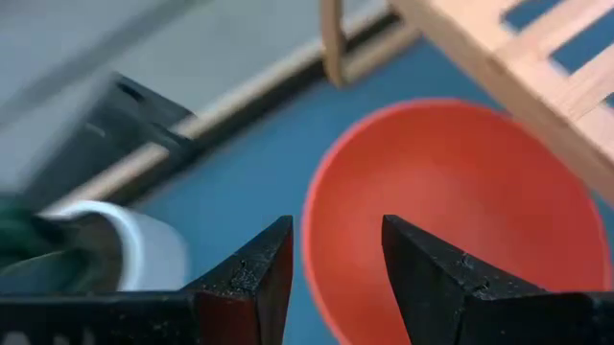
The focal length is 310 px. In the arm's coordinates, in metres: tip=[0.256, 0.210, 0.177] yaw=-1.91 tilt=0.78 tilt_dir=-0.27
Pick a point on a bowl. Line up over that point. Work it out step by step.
Bowl: pixel (436, 163)
Going straight down, the gripper lands at: (336, 266)
Gap right in the image: about 0.071 m
Gap up in the image: about 0.069 m
Image right, in the arm's axes = (cos(yaw), sin(yaw)) = (cos(-1.91), sin(-1.91)) = (-0.333, -0.943)
Image up, in the arm's axes = (-sin(yaw), cos(yaw)) = (0.943, -0.333)
Move = gap right * image right + gap up * image up = 0.071 * (-0.333, -0.943) + 0.069 * (0.943, -0.333) = (0.041, -0.090) m
Goal = tip + move = (0.256, 0.210) + (0.041, -0.090) = (0.297, 0.120) m
Length of the move = sqrt(0.041^2 + (-0.090)^2) = 0.099 m
Lined up already (within 0.02 m)? 0.099 >= 0.02, so no
